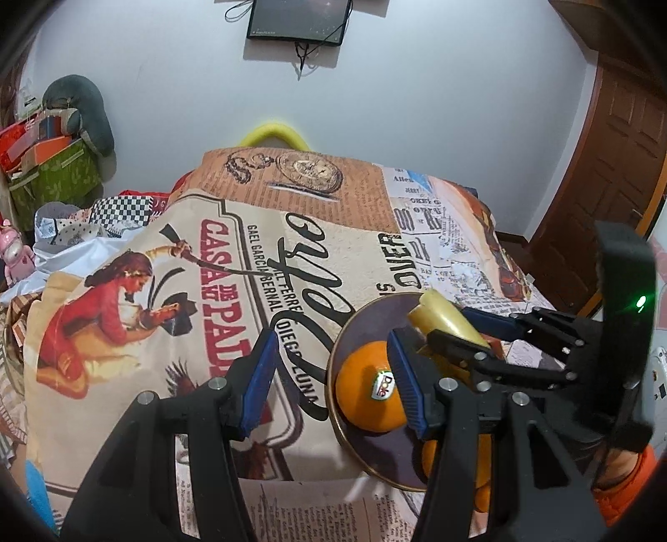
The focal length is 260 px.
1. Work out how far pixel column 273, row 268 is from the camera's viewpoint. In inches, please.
Estimated at 11.0 in.
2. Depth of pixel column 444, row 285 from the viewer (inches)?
The depth is 13.0 in.
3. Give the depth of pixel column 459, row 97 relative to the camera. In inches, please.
39.3 in.
